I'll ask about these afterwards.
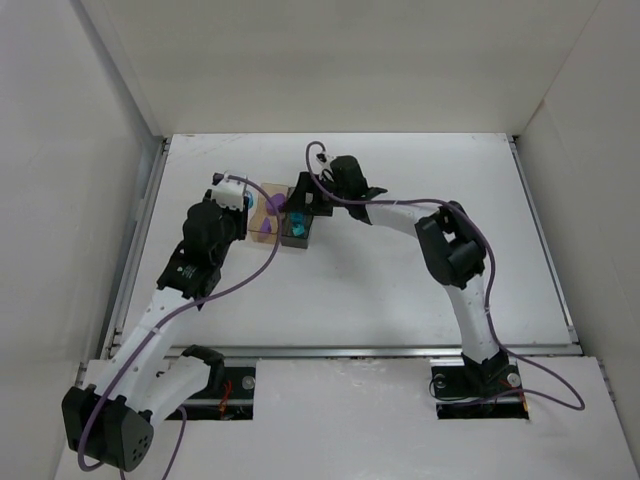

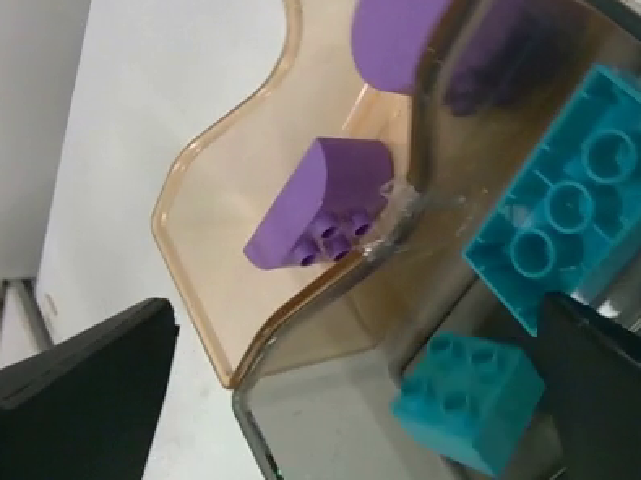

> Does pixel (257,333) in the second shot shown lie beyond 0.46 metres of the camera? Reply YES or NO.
NO
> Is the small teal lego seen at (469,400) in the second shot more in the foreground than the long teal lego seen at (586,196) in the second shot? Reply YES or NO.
NO
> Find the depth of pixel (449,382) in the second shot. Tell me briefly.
Pixel (449,382) in the second shot sits about 0.184 metres away.
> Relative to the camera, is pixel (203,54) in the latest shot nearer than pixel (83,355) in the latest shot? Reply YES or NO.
NO
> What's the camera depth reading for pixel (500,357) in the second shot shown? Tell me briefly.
Maybe 0.179 metres.
